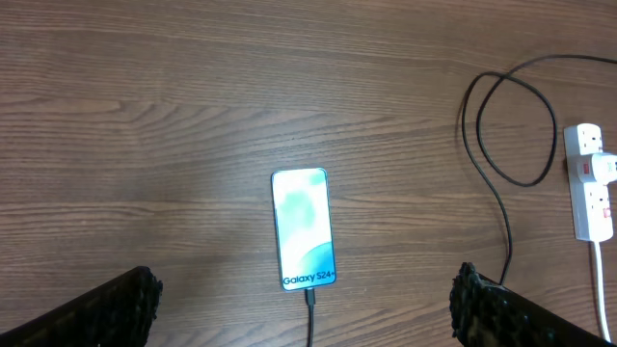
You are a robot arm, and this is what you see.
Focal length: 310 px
The estimated length of the phone at pixel (307, 265) is 15.7 centimetres.
The true width of the phone at pixel (307, 265) is 7.4 centimetres.
